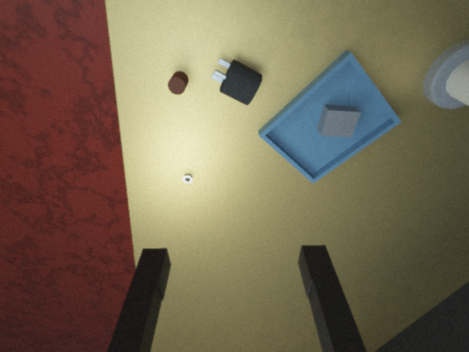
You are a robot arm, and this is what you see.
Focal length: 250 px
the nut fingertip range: 0.356 metres
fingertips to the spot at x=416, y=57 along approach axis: 0.292 metres
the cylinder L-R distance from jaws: 0.071 metres to the left
